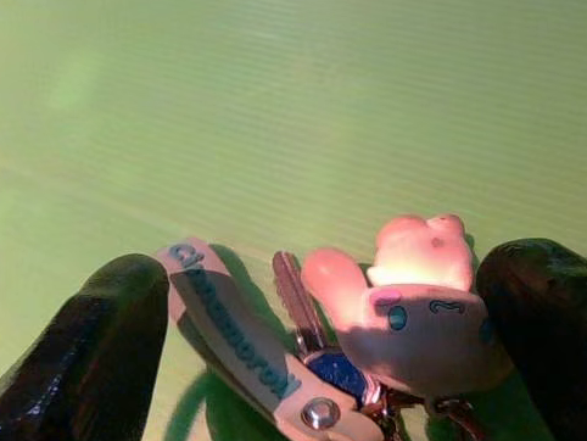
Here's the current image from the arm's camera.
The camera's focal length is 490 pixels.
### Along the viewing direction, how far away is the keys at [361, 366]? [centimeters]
9.7

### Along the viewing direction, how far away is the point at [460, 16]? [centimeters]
14.4

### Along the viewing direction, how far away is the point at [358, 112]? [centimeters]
13.9

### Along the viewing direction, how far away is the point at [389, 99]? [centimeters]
13.9

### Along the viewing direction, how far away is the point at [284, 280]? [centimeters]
12.1

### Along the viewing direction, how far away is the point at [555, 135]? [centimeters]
12.4

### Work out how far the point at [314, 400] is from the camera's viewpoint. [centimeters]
9.7

